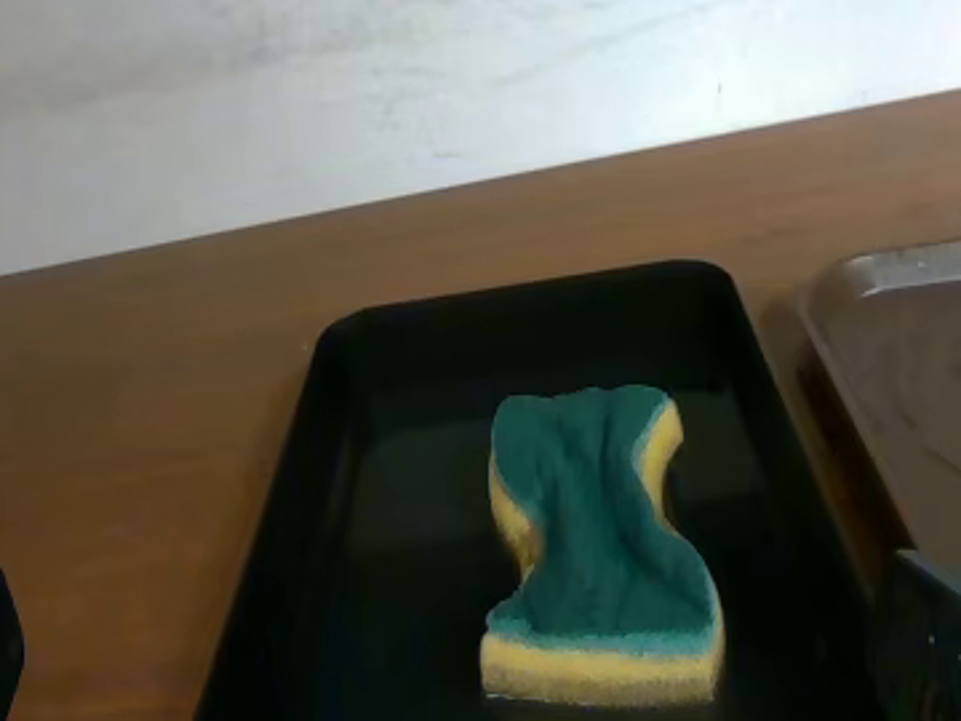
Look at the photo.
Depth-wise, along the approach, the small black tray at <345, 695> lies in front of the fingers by 12.9 cm.
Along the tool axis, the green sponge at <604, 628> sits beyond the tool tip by 11.5 cm.
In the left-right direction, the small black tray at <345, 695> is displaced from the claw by 3.5 cm left.
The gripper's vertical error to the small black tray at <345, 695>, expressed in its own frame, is 17.3 cm down.
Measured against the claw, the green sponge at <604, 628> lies right.
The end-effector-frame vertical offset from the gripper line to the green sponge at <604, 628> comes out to 12.7 cm down.
